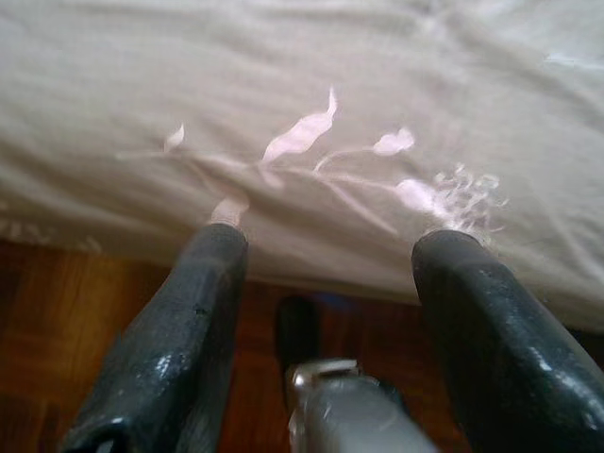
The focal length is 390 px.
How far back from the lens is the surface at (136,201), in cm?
28.8 cm from the camera.
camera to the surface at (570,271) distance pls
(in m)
It's roughly 0.267 m from the lens.
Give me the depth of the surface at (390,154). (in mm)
262 mm or so.
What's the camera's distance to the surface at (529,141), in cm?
26.3 cm or so.
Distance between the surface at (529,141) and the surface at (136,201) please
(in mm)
That's roughly 291 mm.
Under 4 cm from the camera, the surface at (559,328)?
no
